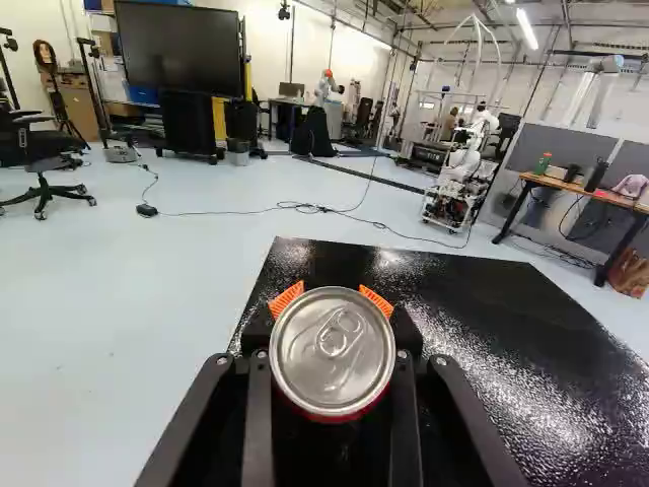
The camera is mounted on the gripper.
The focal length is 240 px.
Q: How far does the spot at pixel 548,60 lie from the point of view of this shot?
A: Approximately 568.6 centimetres.
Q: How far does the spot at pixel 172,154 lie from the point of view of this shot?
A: Approximately 393.5 centimetres.
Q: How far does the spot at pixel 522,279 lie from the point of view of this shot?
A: Approximately 39.7 centimetres.
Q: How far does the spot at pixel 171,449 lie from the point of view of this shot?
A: Approximately 8.3 centimetres.
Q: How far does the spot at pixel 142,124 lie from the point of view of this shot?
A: Approximately 423.3 centimetres.
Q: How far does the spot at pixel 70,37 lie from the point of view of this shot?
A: Approximately 345.4 centimetres.
